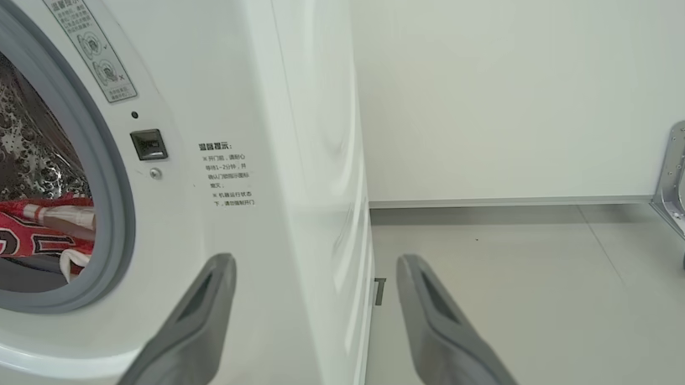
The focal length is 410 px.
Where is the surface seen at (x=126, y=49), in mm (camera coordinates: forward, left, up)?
(262, 138, 91)

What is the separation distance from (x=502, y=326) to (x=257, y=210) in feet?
2.065

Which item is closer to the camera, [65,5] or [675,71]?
[65,5]

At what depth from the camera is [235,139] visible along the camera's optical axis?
0.267 metres

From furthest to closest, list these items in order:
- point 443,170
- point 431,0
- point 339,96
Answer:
point 443,170 → point 431,0 → point 339,96

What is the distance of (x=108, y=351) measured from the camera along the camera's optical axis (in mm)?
407

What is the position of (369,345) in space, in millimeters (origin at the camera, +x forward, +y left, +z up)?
(732, -47, -279)

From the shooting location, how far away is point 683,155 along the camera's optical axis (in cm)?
90.8

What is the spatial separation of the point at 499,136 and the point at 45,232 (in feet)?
2.753

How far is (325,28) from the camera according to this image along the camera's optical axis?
45.0cm

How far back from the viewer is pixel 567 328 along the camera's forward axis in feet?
2.416

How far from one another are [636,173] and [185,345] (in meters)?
1.070

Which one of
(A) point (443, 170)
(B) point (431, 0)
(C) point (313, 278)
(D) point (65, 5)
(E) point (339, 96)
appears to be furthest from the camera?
(A) point (443, 170)

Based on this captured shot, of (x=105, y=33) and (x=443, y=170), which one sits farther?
(x=443, y=170)

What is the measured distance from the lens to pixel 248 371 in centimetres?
37.1

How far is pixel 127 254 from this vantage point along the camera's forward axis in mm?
344

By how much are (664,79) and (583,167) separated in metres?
0.201

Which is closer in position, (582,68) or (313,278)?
(313,278)

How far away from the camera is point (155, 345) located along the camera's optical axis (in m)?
0.075

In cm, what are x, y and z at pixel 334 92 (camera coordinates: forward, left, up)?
(49.2, 1.3, 11.2)

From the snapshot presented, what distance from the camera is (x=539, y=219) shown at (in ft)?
3.446

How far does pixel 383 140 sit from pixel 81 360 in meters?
0.723

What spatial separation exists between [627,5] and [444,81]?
1.054ft
